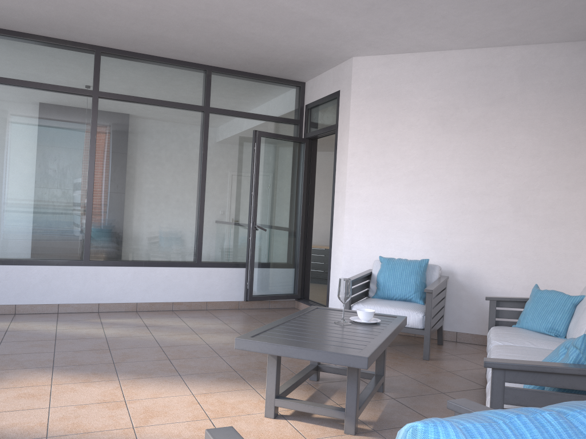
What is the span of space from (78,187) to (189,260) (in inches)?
57.7

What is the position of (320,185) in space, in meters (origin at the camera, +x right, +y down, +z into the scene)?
(0.58, -0.71, 10.63)

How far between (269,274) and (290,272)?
32cm

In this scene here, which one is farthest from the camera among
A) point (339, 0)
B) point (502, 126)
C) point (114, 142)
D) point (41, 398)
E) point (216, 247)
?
point (216, 247)

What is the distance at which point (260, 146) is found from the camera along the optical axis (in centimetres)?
596

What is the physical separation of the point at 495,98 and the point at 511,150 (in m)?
0.53

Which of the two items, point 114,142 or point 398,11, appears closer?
point 398,11

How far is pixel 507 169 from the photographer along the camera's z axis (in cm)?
487

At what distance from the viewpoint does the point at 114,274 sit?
5587mm

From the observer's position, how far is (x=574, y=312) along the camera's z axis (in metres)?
3.44

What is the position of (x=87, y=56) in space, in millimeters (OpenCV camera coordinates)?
(-2228, -1769, 5495)

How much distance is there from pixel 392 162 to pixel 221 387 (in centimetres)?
299

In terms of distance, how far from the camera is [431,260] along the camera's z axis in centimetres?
510

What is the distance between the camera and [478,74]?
4.98 meters

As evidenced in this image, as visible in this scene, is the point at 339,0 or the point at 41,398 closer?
the point at 41,398

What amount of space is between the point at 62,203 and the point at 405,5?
3.94m

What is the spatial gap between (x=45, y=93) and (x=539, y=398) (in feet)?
17.4

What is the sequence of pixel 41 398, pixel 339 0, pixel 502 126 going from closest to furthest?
pixel 41 398, pixel 339 0, pixel 502 126

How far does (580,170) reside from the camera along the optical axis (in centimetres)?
465

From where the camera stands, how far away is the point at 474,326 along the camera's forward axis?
494 centimetres

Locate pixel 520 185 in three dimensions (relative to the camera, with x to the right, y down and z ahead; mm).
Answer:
(2163, -324, 4825)

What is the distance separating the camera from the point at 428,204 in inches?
202

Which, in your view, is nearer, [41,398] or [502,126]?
[41,398]
